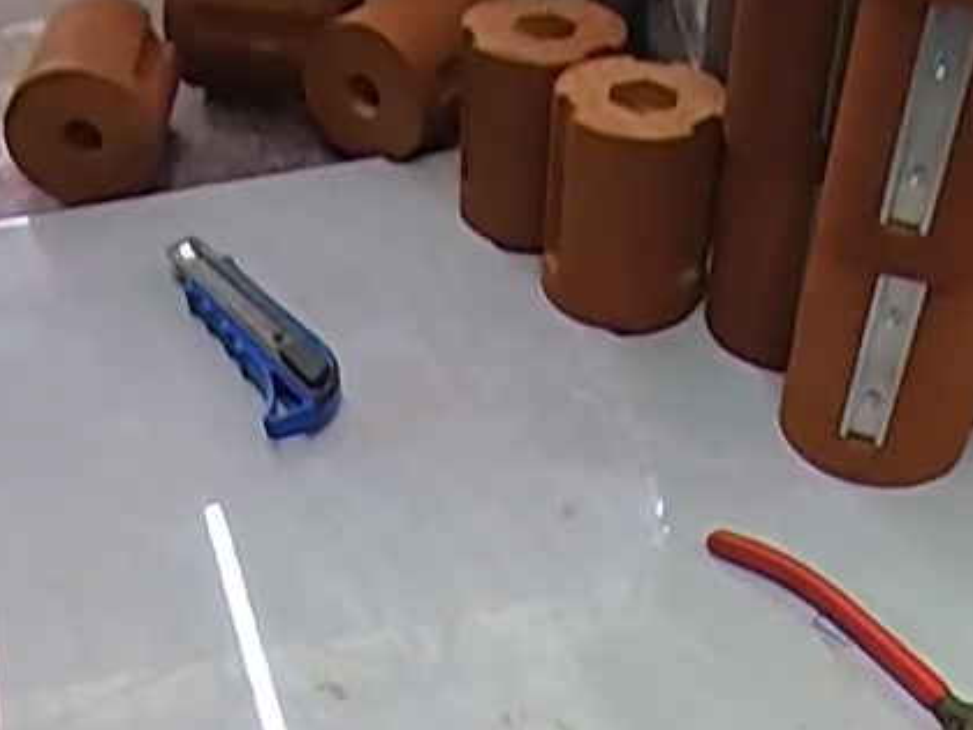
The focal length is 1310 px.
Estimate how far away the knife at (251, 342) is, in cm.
58.5
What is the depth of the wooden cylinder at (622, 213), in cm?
60.3
